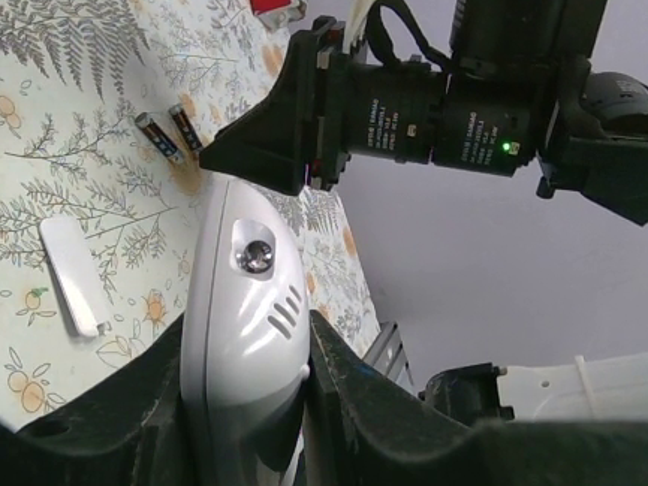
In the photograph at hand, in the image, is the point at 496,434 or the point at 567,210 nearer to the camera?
the point at 496,434

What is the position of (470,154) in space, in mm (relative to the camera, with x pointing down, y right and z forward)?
(-51, 84, 352)

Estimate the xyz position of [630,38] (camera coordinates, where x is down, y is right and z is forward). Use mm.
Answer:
(-229, 341, 692)

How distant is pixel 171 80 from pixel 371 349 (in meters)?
0.410

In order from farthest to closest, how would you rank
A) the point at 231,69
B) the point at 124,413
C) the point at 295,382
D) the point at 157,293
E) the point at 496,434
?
1. the point at 231,69
2. the point at 157,293
3. the point at 295,382
4. the point at 124,413
5. the point at 496,434

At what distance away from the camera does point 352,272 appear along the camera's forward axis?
0.719 metres

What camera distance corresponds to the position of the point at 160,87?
40.2 cm

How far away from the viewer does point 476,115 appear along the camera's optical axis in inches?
13.46

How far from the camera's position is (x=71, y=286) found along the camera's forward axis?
0.266 metres

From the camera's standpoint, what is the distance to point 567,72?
325 mm

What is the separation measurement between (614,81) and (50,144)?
12.46 inches

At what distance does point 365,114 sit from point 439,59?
0.053 m

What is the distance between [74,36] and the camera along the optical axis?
0.324 metres

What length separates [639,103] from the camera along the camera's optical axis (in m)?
0.333

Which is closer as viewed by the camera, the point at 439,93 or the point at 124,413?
the point at 124,413

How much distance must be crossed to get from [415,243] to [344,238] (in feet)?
0.386

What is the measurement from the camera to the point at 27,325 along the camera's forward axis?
0.240 m

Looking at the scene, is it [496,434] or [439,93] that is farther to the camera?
[439,93]

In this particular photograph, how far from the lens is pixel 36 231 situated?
0.259 m

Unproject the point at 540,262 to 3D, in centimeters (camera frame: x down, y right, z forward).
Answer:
(2.4, 26.8, 76.1)

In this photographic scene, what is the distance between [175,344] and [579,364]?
0.450 metres

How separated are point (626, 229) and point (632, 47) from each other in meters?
0.206

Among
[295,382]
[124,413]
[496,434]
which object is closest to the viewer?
[496,434]
